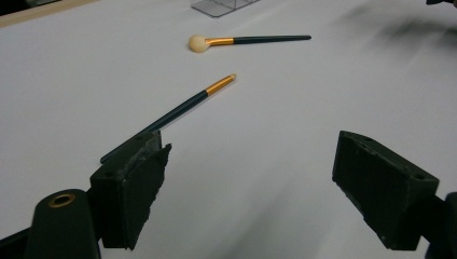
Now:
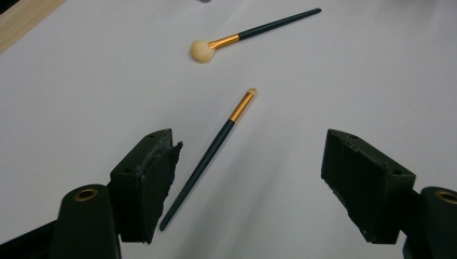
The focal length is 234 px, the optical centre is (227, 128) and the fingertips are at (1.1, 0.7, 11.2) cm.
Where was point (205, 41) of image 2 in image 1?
[202, 36]
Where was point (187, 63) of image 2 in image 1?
[183, 52]
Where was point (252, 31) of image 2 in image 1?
[247, 39]
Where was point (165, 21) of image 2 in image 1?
[175, 23]
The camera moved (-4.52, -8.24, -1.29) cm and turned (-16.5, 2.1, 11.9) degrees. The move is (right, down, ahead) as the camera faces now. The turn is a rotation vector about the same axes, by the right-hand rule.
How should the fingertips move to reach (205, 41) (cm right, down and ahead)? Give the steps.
Same point in image 1: (202, 36)
Lens distortion: small
With the camera's turn undone = (202, 36) rotated by (16.5, -2.1, -11.9) degrees = (158, -45)
Parallax in y = -45 − 41 = -86 px
Pixels from centre = -45 − 128 = -173 px
Depth = (focal length × move down − pixels from centre × move ahead) ÷ parallax = (234 × (-8.24) − (-173) × (-1.29)) ÷ (-86) = (-1928.16 − 223.17) ÷ (-86) = -2151.33 ÷ (-86) = 25.0 cm
Right of the camera = (x − centre x) × depth ÷ focal length = (205 − 227) × 25.0 ÷ 234 = -2.4 cm
Down from the camera = (y − centre y) × depth ÷ focal length = (41 − 128) × 25.0 ÷ 234 = -9.3 cm
From the fingertips = (right, down, depth) − fingertips = (-2.4, -9.3, 25.0) − (1.1, 0.7, 11.2) = (-3.5, -10.0, 13.8) cm
Would closing now pinch that exact spot? no
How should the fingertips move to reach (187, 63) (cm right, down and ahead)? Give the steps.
Same point in image 1: (183, 52)
Lens distortion: small
With the camera's turn undone = (183, 52) rotated by (16.5, -2.1, -11.9) degrees = (142, -19)
Parallax in y = -19 − 63 = -82 px
Pixels from centre = -19 − 128 = -147 px
Depth = (focal length × move down − pixels from centre × move ahead) ÷ parallax = (234 × (-8.24) − (-147) × (-1.29)) ÷ (-82) = (-1928.16 − 189.63) ÷ (-82) = -2117.79 ÷ (-82) = 25.8 cm
Right of the camera = (x − centre x) × depth ÷ focal length = (187 − 227) × 25.8 ÷ 234 = -4.4 cm
Down from the camera = (y − centre y) × depth ÷ focal length = (63 − 128) × 25.8 ÷ 234 = -7.2 cm
From the fingertips = (right, down, depth) − fingertips = (-4.4, -7.2, 25.8) − (1.1, 0.7, 11.2) = (-5.5, -7.9, 14.6) cm
Would closing now pinch that exact spot? no
